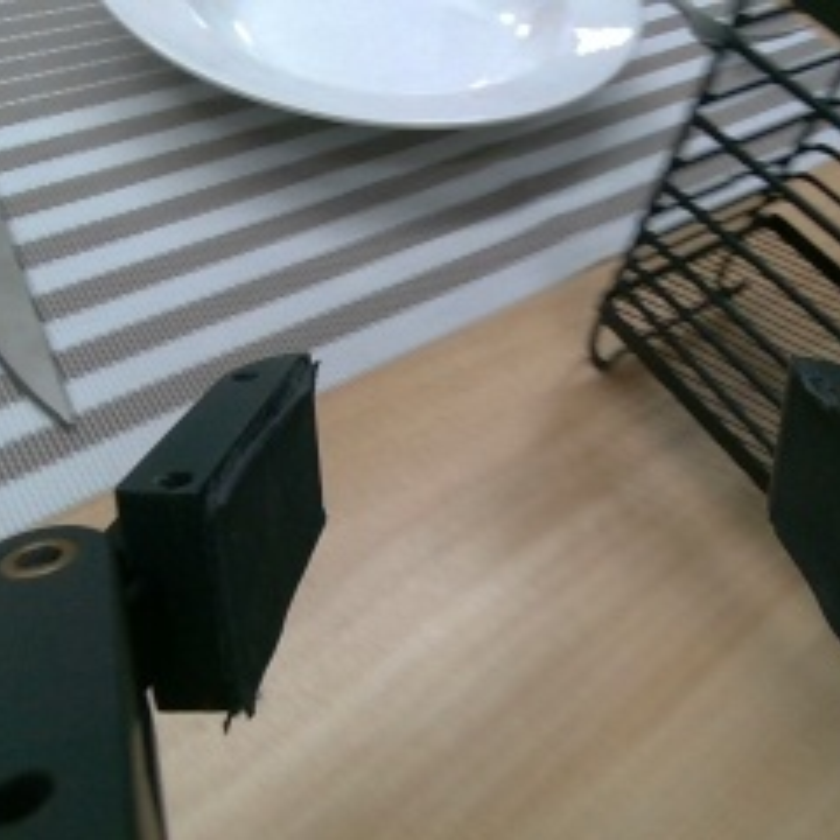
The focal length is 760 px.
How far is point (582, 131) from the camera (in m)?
0.309
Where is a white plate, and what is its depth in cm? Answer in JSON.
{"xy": [379, 61], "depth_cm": 30.5}
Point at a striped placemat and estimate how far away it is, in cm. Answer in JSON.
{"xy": [239, 232], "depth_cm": 24.9}
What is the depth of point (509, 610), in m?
0.191
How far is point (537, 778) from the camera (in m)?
0.171
